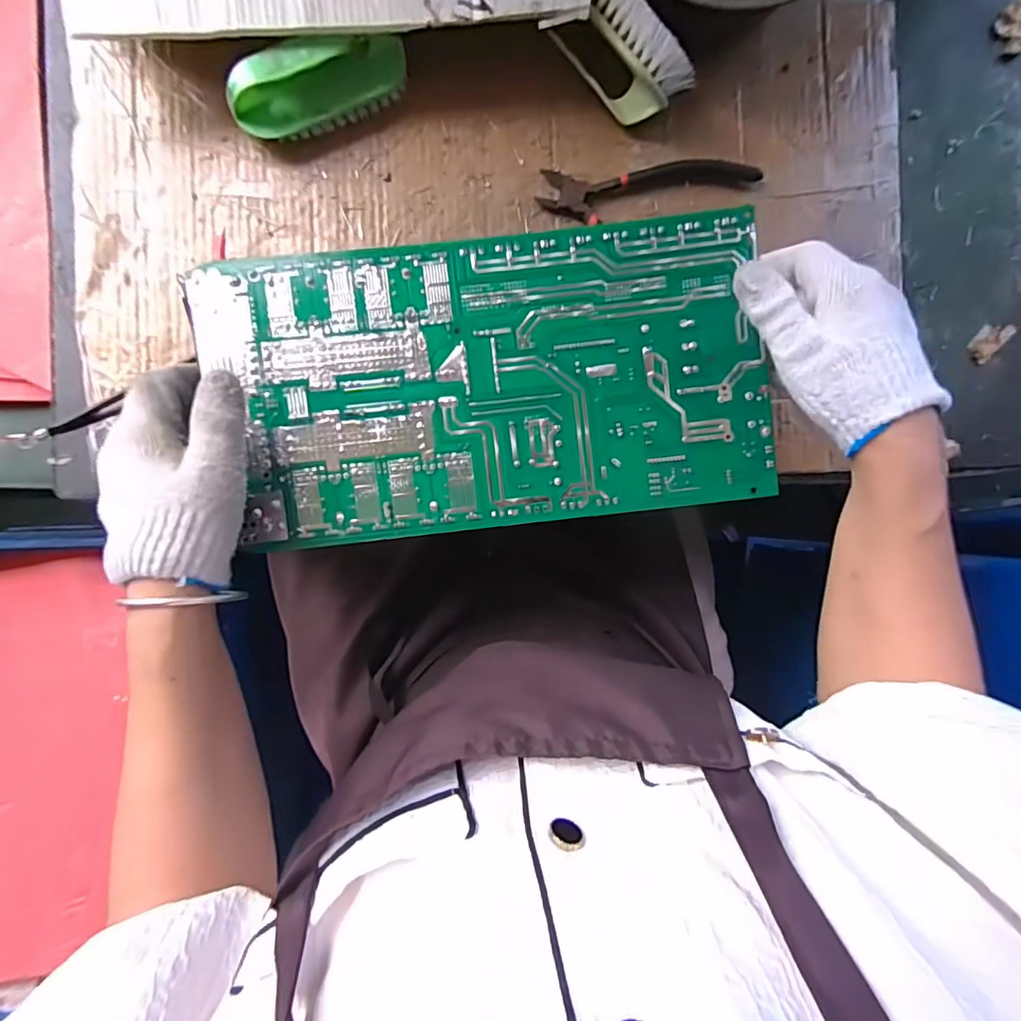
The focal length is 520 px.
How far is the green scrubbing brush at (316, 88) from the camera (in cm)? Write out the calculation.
Opposite edges: (226, 102), (406, 69)
True size across the line of sight ≈ 12.6 cm
Size in the image = √((406 − 226)² + (102 − 69)²) = 183 px
Depth = focal length × true size ÷ size in the image = 520 × 12.6 ÷ 183 = 35.8 cm
